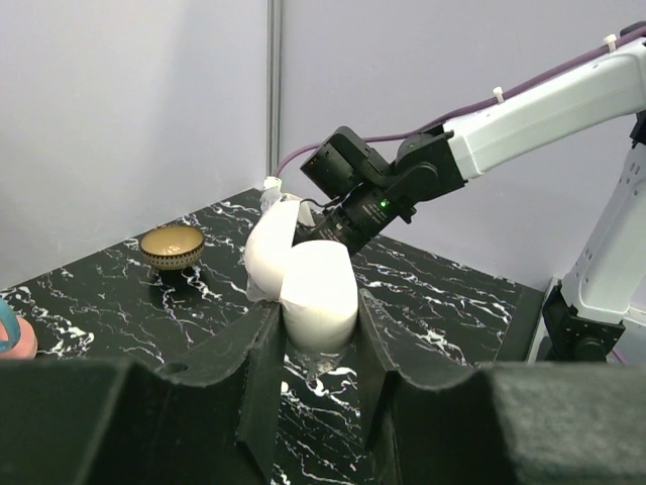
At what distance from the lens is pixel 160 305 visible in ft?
2.090

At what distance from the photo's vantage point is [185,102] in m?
0.801

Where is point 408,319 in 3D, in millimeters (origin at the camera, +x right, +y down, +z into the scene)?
(140, 122, 655)

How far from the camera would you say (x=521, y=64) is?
2.249 feet

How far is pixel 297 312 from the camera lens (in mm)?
119

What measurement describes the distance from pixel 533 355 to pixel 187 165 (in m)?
0.760

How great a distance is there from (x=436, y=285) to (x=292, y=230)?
653 mm

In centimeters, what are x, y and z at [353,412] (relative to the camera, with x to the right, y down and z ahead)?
(0.7, 3.9, 9.3)

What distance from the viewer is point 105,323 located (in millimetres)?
592

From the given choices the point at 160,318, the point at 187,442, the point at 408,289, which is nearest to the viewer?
the point at 187,442

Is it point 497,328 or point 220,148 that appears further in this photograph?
point 220,148

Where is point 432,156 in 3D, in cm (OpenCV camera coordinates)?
(10.7, -8.9, 38.7)

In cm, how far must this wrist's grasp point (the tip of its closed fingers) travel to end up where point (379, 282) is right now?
60.2

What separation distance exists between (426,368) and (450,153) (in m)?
0.344

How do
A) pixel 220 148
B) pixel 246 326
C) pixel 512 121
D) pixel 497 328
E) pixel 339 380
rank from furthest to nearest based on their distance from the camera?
pixel 220 148
pixel 497 328
pixel 339 380
pixel 512 121
pixel 246 326

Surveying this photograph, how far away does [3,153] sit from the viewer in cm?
57.3

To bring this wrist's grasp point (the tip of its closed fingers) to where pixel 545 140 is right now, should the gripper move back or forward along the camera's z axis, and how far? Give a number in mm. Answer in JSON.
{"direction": "forward", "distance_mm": 222}

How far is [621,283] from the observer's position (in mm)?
427

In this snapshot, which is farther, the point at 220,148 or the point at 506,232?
the point at 220,148

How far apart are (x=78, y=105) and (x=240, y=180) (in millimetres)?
435

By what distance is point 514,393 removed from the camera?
33 millimetres

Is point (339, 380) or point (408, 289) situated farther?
point (408, 289)

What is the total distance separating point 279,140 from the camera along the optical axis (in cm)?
104.9

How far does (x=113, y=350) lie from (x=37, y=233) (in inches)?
10.61

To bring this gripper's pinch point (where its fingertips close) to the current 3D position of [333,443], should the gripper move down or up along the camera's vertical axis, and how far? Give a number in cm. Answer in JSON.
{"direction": "down", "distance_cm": 21.0}

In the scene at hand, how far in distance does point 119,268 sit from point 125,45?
386 millimetres

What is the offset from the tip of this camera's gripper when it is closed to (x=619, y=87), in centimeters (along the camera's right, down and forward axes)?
(25.7, -15.7, 18.8)
